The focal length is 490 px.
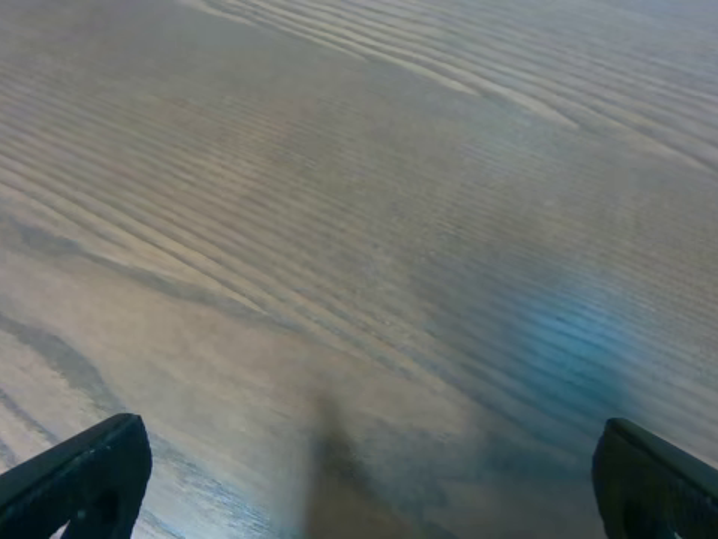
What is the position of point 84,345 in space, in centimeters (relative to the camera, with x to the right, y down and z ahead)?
(-11.6, 3.2, 20.6)

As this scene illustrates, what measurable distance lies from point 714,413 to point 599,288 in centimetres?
6.6

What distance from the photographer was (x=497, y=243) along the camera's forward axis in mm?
234

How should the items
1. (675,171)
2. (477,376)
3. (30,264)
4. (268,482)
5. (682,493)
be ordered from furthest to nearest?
(675,171) > (30,264) > (477,376) > (268,482) > (682,493)

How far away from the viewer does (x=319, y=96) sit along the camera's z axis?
0.950 feet

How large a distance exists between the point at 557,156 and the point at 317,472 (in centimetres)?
20.3

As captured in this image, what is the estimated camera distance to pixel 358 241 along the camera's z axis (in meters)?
0.23

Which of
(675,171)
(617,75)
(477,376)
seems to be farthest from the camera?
(617,75)

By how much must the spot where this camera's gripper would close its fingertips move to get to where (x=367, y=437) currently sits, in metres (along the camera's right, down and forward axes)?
(0.002, 0.031, 0.091)

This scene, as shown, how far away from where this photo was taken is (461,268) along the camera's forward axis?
226 mm

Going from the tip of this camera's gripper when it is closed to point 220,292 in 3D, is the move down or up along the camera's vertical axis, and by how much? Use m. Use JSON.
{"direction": "up", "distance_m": 0.023}

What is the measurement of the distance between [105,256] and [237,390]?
0.10 m

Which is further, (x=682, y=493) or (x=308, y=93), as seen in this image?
(x=308, y=93)

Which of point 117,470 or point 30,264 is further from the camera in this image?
point 30,264

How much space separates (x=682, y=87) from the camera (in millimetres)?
297

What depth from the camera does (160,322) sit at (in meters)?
0.21

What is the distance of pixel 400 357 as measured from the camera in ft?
0.67

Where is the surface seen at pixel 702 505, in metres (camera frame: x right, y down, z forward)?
(0.047, 0.032, 0.064)

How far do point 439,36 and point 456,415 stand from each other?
0.25m

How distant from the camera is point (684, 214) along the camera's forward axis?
0.798 feet

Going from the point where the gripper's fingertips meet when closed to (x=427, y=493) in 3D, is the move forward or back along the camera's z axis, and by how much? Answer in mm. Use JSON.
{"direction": "forward", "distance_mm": 80}

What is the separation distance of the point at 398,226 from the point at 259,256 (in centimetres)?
6.8

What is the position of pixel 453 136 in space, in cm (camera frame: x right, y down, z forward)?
(5.3, -7.4, 27.2)

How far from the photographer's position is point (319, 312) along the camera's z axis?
0.21 metres

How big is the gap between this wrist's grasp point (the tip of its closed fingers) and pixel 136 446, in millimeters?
43

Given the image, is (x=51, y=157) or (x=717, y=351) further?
(x=51, y=157)
